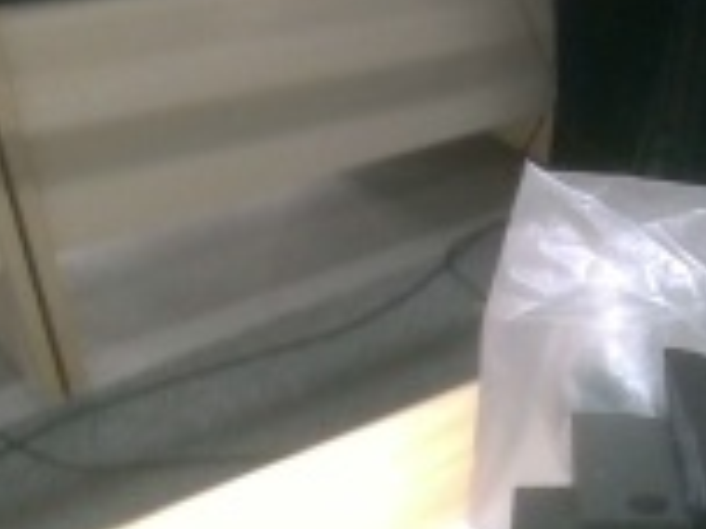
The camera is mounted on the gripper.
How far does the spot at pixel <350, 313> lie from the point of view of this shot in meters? 1.79 meters
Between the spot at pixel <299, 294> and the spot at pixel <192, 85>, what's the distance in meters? 0.43 meters
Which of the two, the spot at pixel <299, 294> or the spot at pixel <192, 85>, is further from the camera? The spot at pixel <299, 294>
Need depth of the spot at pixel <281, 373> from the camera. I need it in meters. 1.65 meters
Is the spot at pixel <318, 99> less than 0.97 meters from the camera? No
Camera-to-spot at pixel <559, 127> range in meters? 1.71 meters
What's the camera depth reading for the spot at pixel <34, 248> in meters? 1.52 meters
